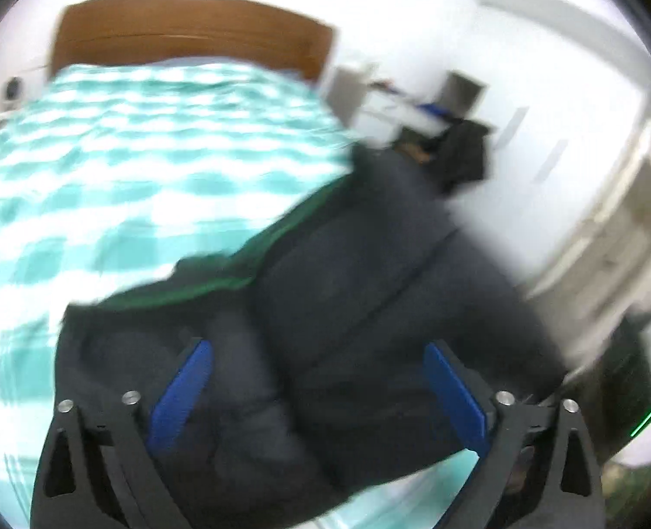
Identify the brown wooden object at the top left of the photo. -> It is the headboard of a bed.
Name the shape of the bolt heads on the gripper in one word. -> Round
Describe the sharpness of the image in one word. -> Blurry
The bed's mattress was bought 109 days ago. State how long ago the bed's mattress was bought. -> 109 days ago
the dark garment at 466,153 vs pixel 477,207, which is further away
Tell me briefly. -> It's pixel 477,207.
